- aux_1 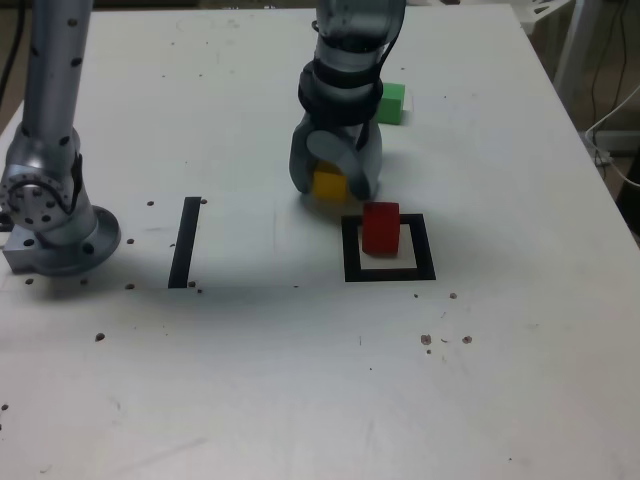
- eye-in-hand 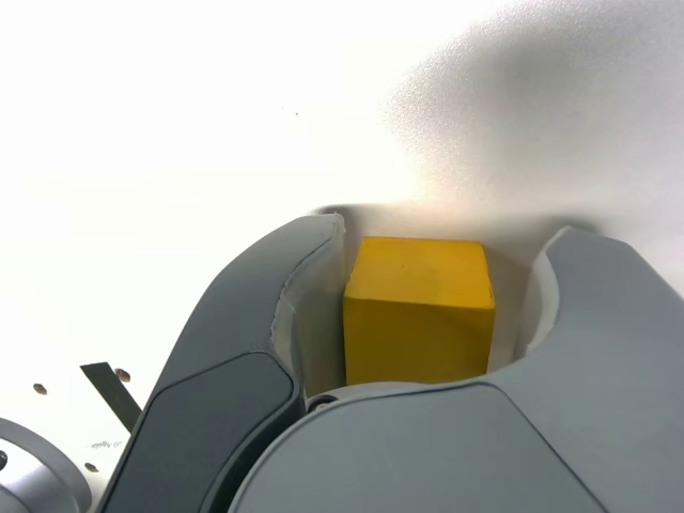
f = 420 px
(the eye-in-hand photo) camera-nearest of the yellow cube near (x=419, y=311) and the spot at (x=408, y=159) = the yellow cube near (x=419, y=311)
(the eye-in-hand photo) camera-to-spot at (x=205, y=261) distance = 17 cm
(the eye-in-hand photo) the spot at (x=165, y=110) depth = 14 cm
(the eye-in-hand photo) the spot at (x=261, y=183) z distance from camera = 15 cm
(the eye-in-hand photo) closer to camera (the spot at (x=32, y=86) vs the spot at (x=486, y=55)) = the spot at (x=486, y=55)
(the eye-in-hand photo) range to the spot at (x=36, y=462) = 26 cm
